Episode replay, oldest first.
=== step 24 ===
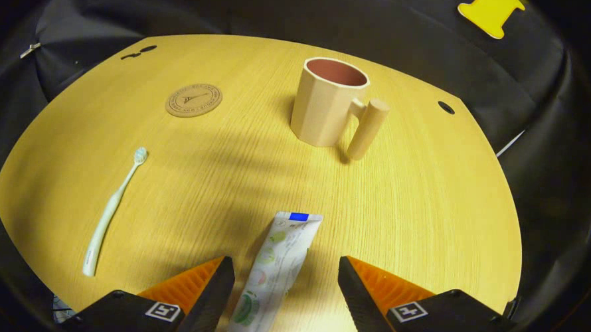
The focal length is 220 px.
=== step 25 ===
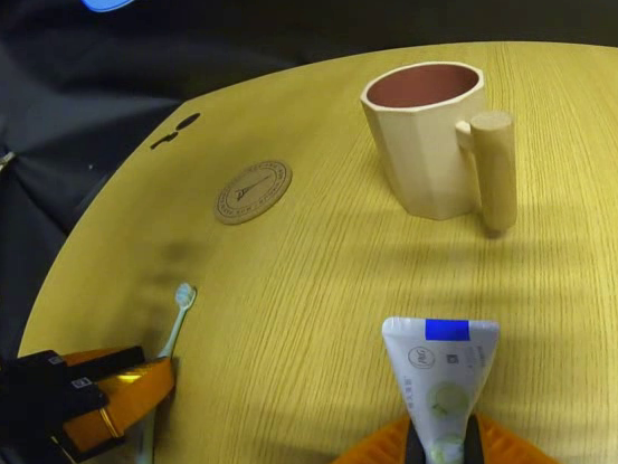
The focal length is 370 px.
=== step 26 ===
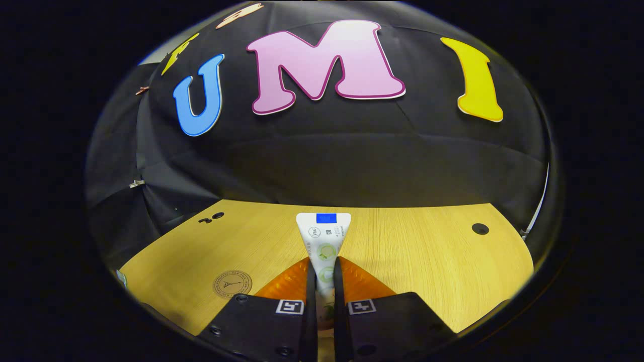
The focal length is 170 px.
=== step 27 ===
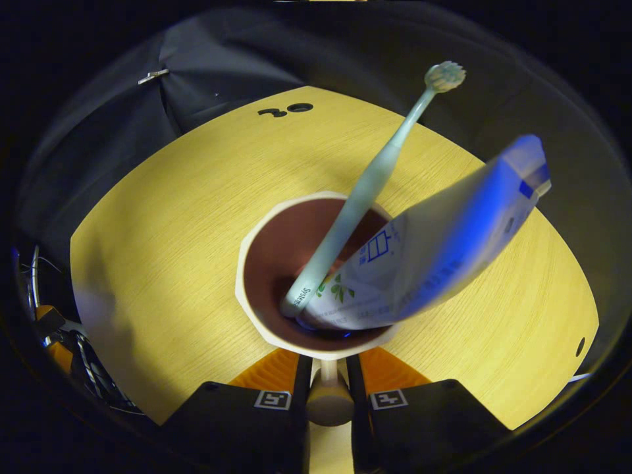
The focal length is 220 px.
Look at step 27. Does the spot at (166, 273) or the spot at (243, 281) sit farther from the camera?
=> The spot at (166, 273).
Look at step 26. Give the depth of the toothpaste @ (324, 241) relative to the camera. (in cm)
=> 13.2 cm.
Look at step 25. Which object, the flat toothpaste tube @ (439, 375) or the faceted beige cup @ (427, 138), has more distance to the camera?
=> The faceted beige cup.
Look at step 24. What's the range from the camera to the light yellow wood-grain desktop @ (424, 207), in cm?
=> 23.4 cm.
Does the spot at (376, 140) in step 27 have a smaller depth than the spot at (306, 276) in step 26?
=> No.
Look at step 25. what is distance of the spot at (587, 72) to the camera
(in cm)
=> 30.4 cm.
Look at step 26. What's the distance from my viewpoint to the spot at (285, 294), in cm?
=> 7.6 cm.
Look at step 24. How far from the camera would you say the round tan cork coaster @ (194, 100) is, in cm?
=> 29.2 cm.
